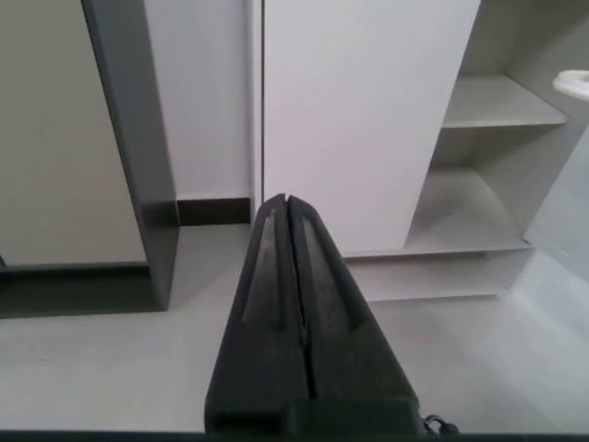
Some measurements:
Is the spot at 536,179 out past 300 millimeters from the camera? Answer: yes
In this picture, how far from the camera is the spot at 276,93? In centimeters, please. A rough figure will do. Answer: 45 centimeters
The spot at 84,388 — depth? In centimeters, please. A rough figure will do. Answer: 53 centimeters
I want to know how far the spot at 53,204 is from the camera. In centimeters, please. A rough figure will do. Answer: 48 centimeters
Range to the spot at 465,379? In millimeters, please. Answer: 594 millimeters
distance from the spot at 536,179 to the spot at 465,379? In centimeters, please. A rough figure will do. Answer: 31 centimeters
